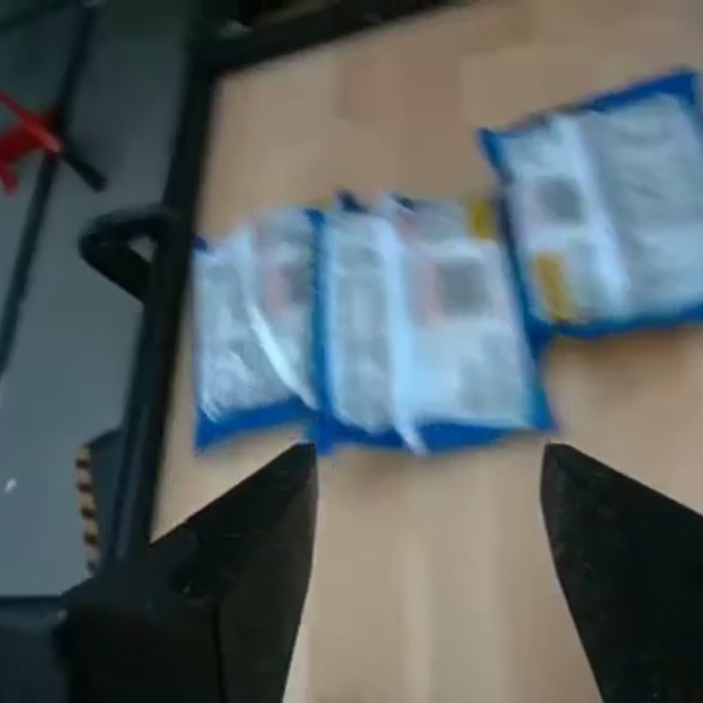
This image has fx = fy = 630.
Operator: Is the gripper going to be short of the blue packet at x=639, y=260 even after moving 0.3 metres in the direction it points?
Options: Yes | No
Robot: No
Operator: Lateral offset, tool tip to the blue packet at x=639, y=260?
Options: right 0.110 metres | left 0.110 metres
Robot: right 0.110 metres
